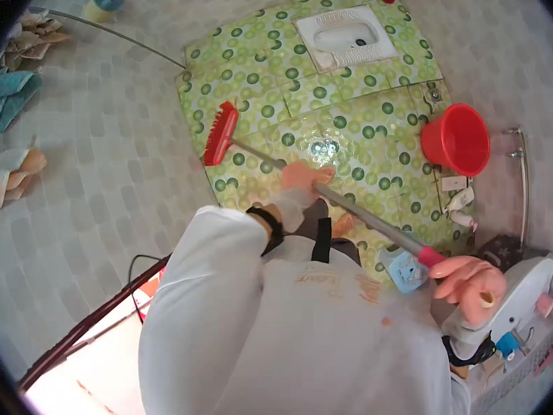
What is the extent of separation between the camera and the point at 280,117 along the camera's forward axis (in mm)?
1095

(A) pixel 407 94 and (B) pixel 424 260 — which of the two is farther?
(A) pixel 407 94

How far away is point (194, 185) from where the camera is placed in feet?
3.680

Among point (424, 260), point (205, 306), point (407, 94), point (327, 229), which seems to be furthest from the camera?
point (407, 94)

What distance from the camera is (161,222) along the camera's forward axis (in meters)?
0.771

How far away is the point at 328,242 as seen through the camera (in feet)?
1.372

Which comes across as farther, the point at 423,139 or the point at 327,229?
the point at 423,139

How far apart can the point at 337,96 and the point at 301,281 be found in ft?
3.621

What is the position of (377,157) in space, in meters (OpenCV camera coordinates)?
(0.563, -0.281, 1.067)

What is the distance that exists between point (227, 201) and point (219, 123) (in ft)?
1.546

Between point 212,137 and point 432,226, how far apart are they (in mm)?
1467

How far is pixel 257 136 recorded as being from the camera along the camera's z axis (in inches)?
44.91

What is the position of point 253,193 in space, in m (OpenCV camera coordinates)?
(-0.133, -0.080, 1.228)

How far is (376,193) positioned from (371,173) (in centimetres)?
11.8

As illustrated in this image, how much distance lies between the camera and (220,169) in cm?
124.3

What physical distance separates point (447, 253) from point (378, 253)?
1.860 ft

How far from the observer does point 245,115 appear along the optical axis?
1112mm

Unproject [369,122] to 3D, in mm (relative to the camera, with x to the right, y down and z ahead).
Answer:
(515, -470, 1026)

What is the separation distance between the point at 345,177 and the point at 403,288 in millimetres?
739

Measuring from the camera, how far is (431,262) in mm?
216

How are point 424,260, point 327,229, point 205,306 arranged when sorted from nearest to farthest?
point 205,306 < point 424,260 < point 327,229

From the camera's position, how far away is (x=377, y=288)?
207 mm
